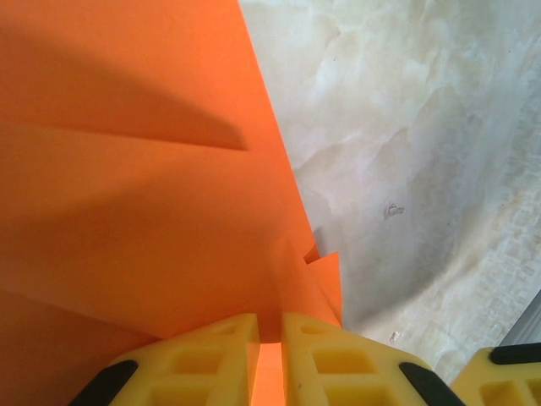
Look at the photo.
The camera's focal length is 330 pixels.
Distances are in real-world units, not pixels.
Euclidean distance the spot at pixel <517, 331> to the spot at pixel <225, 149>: 46.5 centimetres.
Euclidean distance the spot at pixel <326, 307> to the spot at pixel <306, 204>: 3.9 centimetres.
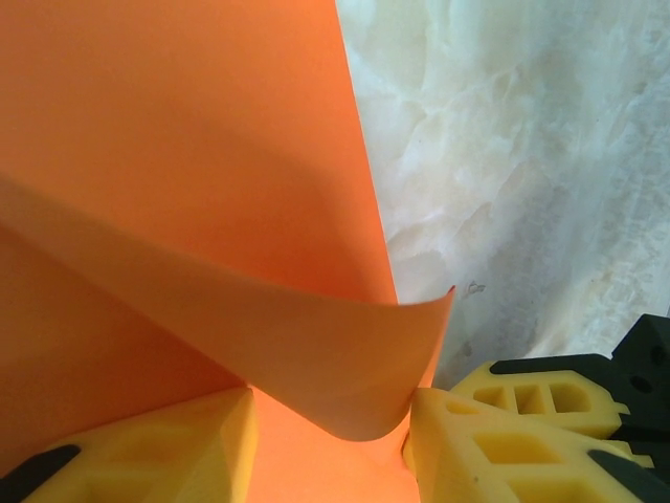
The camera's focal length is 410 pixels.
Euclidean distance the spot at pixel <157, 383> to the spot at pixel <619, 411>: 11.5 centimetres.
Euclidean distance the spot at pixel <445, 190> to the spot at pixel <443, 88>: 2.8 centimetres.
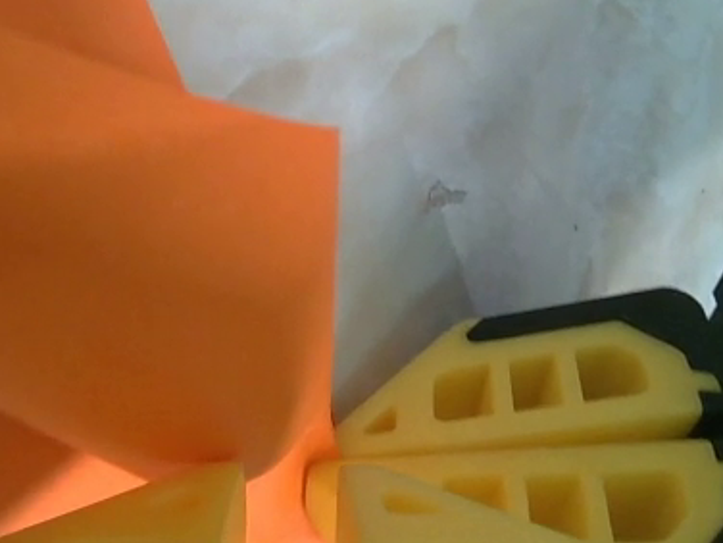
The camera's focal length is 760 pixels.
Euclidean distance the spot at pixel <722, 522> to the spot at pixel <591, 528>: 1.5 centimetres.
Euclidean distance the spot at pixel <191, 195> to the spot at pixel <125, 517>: 3.7 centimetres.
